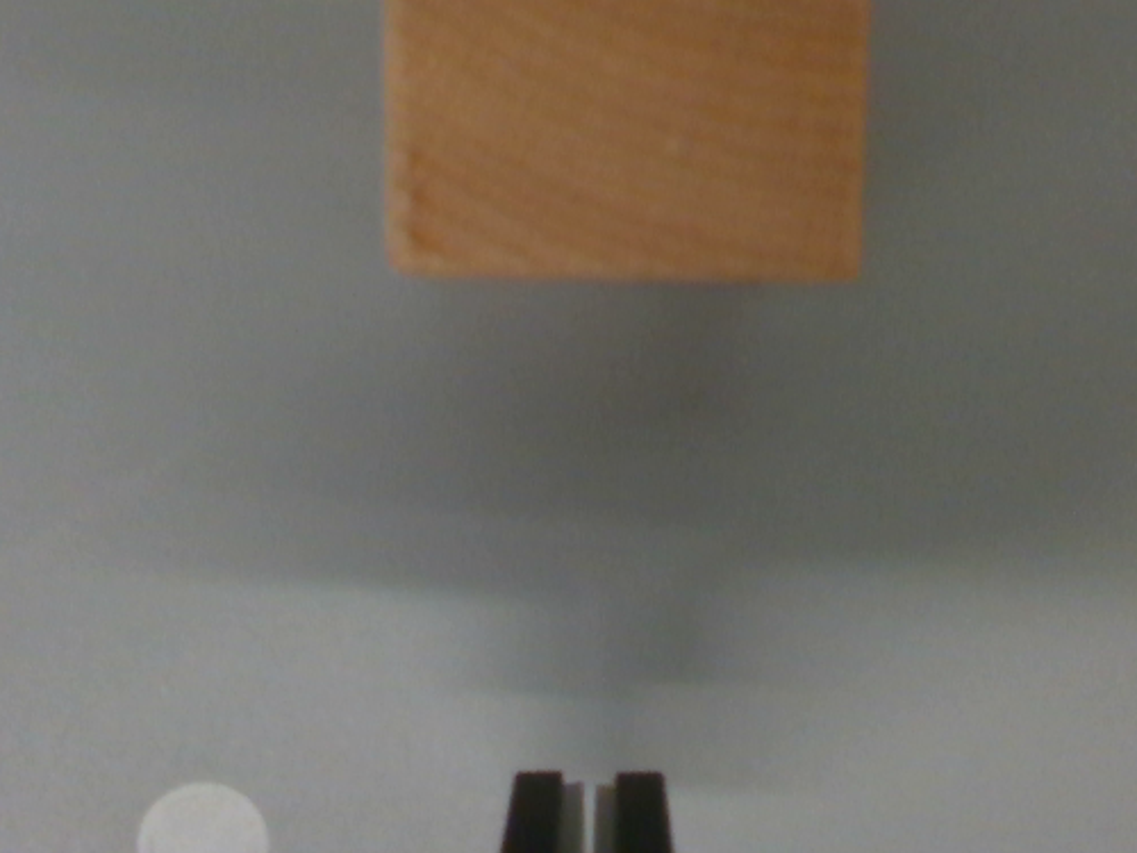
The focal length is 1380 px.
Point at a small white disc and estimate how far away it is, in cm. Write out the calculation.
Pixel: (201, 835)
Opposite edges: (137, 831), (267, 831)
Span in the image = 267 - 137 = 130 px
Real span: about 1.5 cm
Depth = focal length * real span / span in the image = 1380 * 1.5 / 130 = 15.9 cm
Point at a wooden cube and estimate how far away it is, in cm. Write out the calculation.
Pixel: (628, 28)
Opposite edges: (385, 35), (867, 35)
Span in the image = 867 - 385 = 482 px
Real span: about 4.3 cm
Depth = focal length * real span / span in the image = 1380 * 4.3 / 482 = 12.3 cm
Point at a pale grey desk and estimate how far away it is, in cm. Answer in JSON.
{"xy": [110, 360], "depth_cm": 16.6}
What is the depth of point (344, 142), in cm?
16.5
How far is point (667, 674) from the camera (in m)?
0.173
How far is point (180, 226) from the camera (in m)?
0.165
